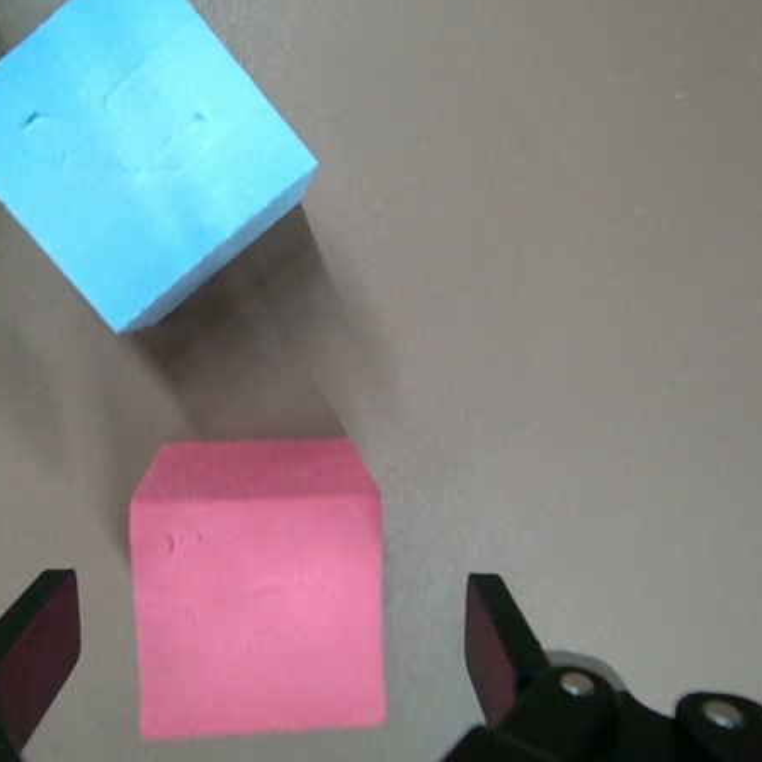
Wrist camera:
If a caption for this image read 'the light blue block at (125, 133) is on the left, the red block at (257, 591) is on the right', would the caption contain an error?
[1] no [2] yes
-> 1
If I put my fingers on the right side of the red block at (257, 591), from the camera's view, are they between the red block at (257, 591) and the light blue block at (125, 133)?
[1] no [2] yes
-> 1
